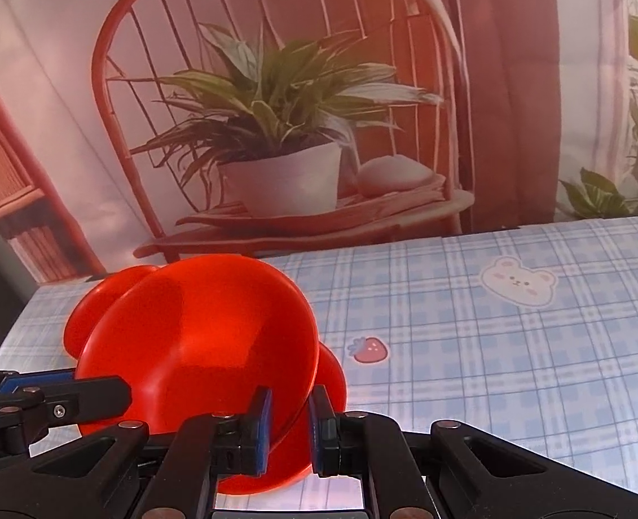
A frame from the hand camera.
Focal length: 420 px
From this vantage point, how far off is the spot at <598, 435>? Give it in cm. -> 20.8 cm
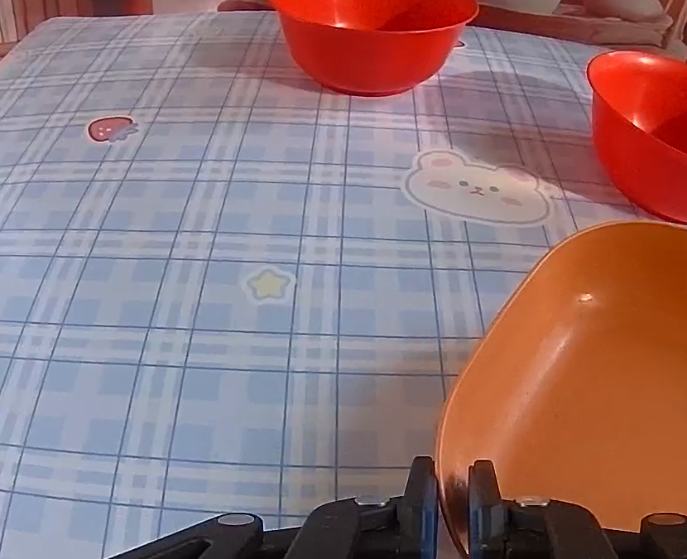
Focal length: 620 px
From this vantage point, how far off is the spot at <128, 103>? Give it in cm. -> 32.9 cm
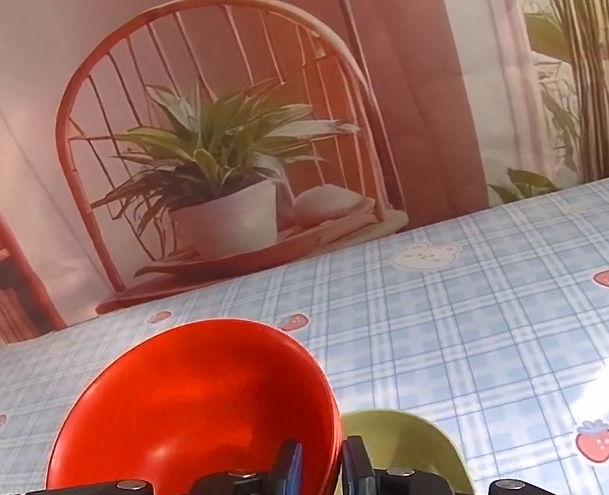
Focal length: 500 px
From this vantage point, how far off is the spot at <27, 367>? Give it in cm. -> 57.0 cm
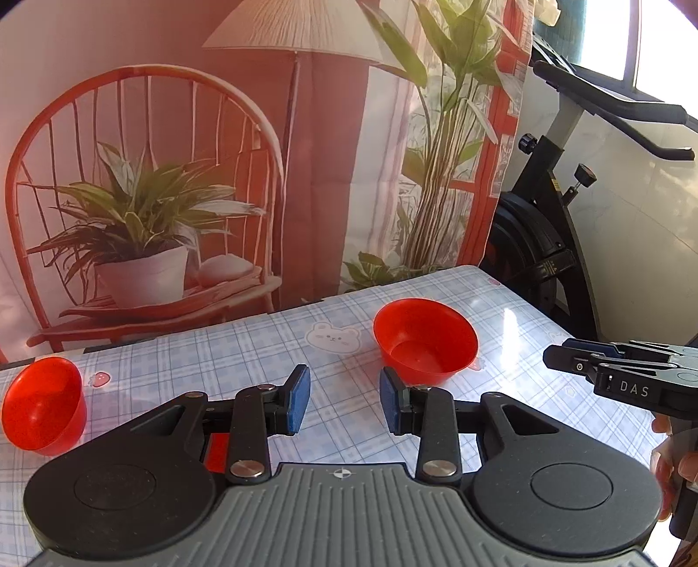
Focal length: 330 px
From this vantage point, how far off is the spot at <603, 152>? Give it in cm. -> 67.6 cm
